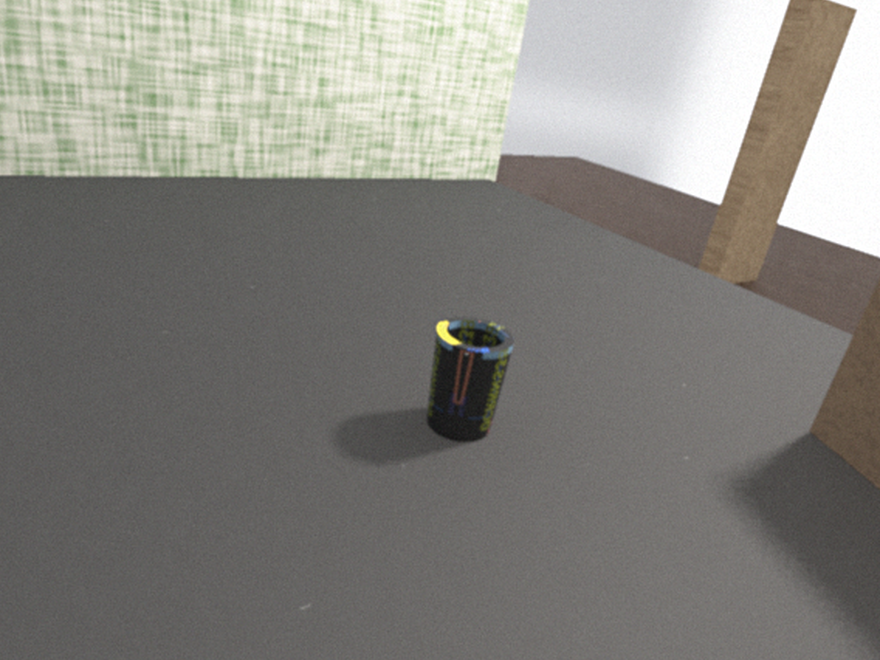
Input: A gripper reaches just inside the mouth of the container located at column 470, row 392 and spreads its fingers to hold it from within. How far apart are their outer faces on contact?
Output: 27mm
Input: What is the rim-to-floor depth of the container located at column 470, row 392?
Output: 39mm
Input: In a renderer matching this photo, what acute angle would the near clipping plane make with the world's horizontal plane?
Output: 65°
